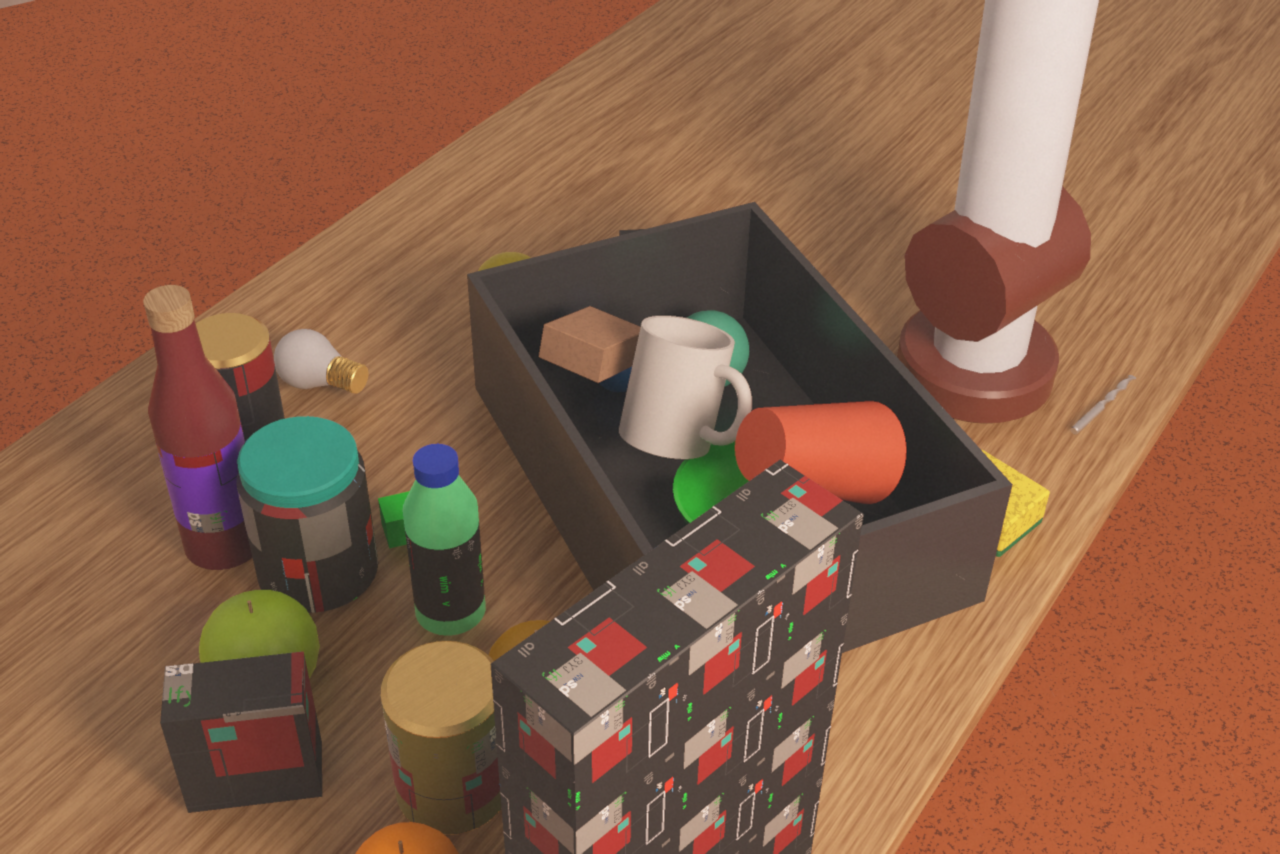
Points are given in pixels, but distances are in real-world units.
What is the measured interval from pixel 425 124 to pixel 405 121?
1.68 inches

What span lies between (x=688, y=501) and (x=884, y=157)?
573 millimetres

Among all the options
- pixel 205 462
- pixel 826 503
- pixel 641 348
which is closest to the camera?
pixel 826 503

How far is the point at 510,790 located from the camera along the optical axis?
762 millimetres

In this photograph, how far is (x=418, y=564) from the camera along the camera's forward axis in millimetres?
1076

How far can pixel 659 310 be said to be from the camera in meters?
1.347

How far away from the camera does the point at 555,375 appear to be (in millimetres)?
1332

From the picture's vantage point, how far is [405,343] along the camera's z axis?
1.367 metres

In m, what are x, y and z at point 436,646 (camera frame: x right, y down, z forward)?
(-0.127, 0.137, 0.968)

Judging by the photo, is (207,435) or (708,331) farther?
(708,331)

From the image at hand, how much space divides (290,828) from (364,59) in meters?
2.571

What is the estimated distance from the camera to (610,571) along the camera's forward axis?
109.7cm

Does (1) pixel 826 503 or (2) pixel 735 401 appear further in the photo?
(2) pixel 735 401

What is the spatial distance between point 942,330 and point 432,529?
468 mm

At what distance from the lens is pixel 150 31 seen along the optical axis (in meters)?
3.399

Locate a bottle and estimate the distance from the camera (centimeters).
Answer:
(443,544), 105.6 centimeters

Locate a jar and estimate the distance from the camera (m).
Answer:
[308, 512], 1.062 m

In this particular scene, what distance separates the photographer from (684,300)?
53.23 inches

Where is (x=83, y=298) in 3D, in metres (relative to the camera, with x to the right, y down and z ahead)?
(-0.960, -0.222, 2.682)
